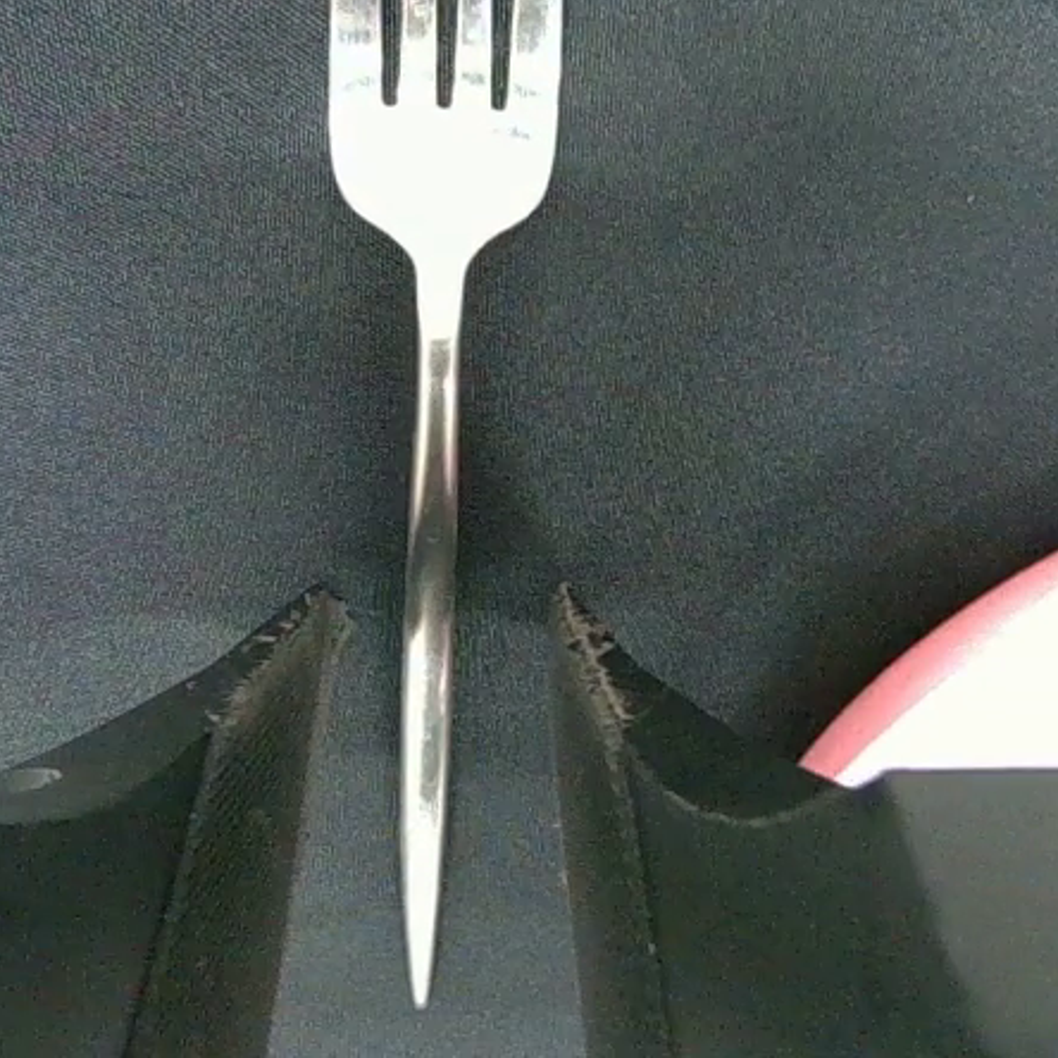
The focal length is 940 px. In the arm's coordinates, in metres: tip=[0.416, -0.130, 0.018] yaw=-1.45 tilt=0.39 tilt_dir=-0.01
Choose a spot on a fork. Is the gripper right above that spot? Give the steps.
Fork: at (439, 175)
Going straight down, the gripper lands at: (433, 599)
Error right in the picture ≈ 0.002 m
Error up in the picture ≈ 0.066 m
Picture right, in the arm's axes = (cos(yaw), sin(yaw)) = (cos(-1.45), sin(-1.45)) = (0.121, -0.993)
Picture up, in the arm's axes = (-sin(yaw), cos(yaw)) = (0.993, 0.121)
Move = error right * picture right + error up * picture up = 0.002 * (0.121, -0.993) + 0.066 * (0.993, 0.121) = (0.066, 0.006) m
Target = tip + move = (0.416, -0.130) + (0.066, 0.006) = (0.482, -0.124) m
Distance to move = sqrt(0.066^2 + 0.006^2) = 0.066 m
Lined up (within 0.02 m)? 0.066 >= 0.02, so no
